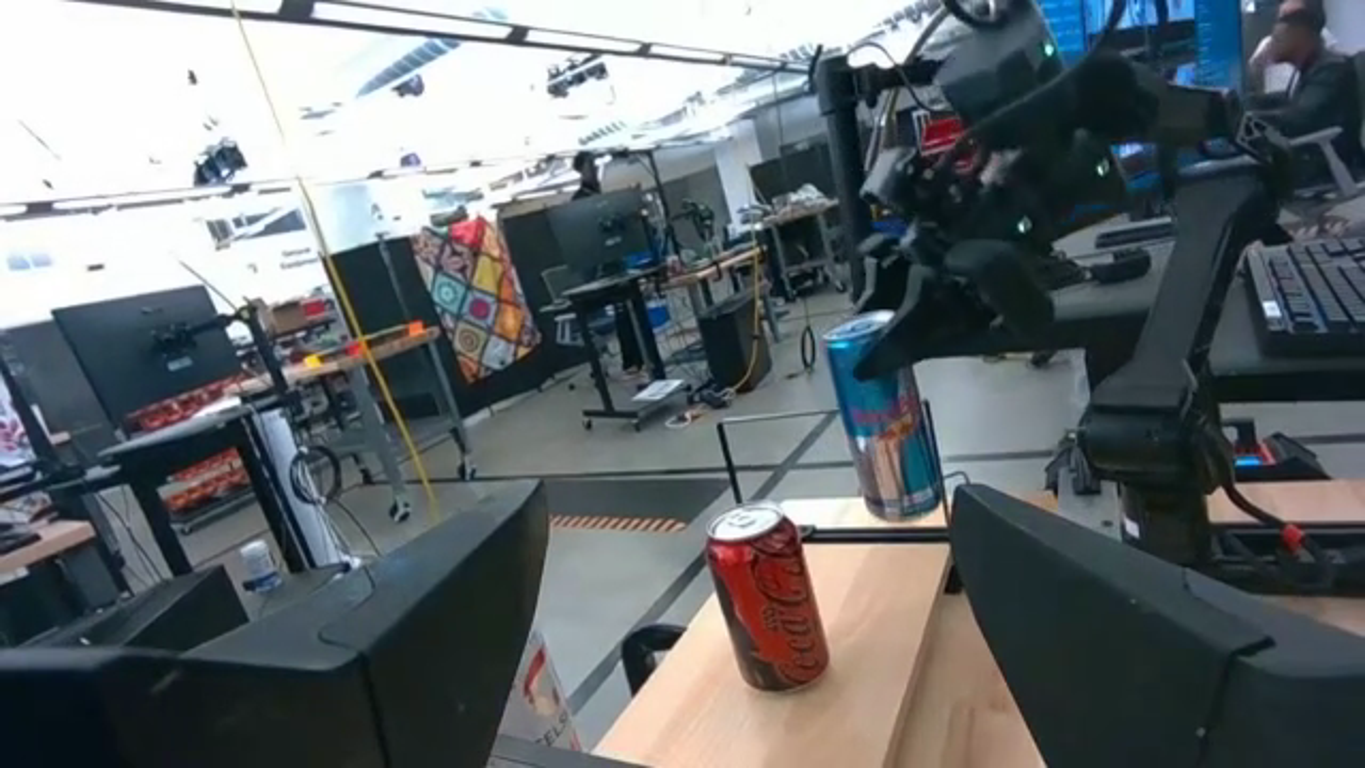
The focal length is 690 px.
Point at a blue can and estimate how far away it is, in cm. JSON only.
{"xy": [886, 417], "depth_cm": 46.9}
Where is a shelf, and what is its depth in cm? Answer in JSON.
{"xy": [896, 638], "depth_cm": 50.6}
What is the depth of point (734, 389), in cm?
460.2
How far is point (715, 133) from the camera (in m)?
5.699
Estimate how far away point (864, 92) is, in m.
1.027
